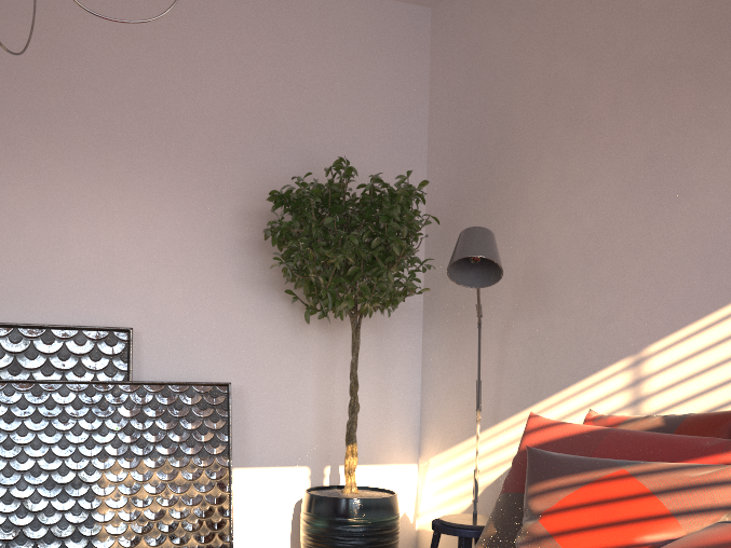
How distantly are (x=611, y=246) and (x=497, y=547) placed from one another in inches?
52.9

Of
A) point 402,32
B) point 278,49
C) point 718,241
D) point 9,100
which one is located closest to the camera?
point 718,241

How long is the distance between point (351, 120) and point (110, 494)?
6.93ft

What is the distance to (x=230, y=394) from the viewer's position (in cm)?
415

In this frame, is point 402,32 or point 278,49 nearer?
point 278,49

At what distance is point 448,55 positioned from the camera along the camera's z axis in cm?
479

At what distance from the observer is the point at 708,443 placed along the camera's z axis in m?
2.67

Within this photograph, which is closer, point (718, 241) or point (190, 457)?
point (718, 241)

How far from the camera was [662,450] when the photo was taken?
2.72 meters

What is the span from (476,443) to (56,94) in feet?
7.55

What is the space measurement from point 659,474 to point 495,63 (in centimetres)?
240

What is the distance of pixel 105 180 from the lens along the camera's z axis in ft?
13.6

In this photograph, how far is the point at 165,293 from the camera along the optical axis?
4.23 meters

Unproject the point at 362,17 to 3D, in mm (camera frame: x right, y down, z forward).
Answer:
(-20, -1243, 4782)

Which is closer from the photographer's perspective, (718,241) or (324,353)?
(718,241)

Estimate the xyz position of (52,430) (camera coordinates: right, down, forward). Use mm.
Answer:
(-1270, 635, 3781)

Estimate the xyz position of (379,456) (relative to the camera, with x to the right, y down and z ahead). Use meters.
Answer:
(0.07, 0.90, 4.67)

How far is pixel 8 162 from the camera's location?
3961 mm

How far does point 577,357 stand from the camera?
12.4ft

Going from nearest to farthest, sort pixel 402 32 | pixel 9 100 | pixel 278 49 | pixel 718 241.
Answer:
pixel 718 241, pixel 9 100, pixel 278 49, pixel 402 32

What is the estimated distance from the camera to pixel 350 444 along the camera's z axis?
165 inches

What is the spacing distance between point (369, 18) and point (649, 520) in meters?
3.12

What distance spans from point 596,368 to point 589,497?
47.4 inches
